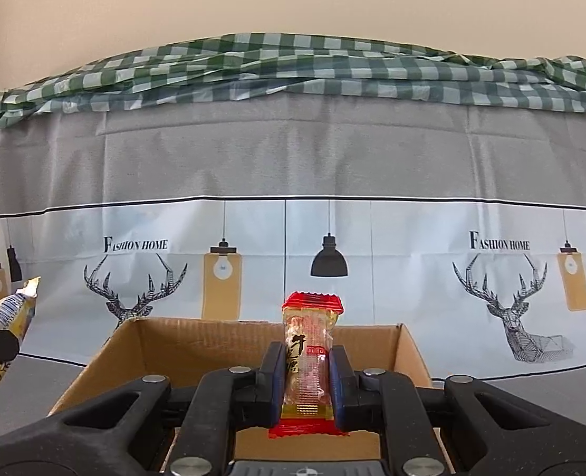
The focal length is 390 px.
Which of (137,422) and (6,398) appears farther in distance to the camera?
(6,398)

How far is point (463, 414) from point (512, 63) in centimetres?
81.2

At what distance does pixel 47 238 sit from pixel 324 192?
1.633ft

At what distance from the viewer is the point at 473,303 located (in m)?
0.578

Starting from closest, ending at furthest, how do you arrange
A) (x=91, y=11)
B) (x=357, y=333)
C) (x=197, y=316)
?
(x=357, y=333) < (x=197, y=316) < (x=91, y=11)

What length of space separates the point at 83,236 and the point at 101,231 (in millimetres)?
38

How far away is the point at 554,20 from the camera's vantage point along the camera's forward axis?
27.65 inches

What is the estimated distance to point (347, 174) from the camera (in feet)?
2.046

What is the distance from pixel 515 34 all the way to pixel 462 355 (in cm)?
72.7

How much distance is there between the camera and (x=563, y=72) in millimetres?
650

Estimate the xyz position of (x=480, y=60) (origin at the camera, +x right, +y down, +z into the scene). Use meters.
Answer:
(0.364, -0.355, 0.660)

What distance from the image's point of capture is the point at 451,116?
633 mm

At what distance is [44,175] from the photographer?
0.615 metres

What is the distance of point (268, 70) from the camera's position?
0.613 metres

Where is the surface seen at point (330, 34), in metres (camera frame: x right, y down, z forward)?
(0.075, -0.424, 0.741)

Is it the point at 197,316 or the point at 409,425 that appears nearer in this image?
the point at 409,425

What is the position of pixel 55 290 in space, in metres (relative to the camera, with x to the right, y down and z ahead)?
(-0.421, 0.086, 0.601)

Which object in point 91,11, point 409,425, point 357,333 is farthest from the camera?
point 91,11

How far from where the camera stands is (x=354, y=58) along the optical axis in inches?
24.59

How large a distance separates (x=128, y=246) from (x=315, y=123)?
36.7 cm

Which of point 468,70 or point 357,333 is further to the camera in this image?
point 468,70

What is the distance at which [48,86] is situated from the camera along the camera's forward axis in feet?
1.865

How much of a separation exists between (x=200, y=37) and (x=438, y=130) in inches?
20.33
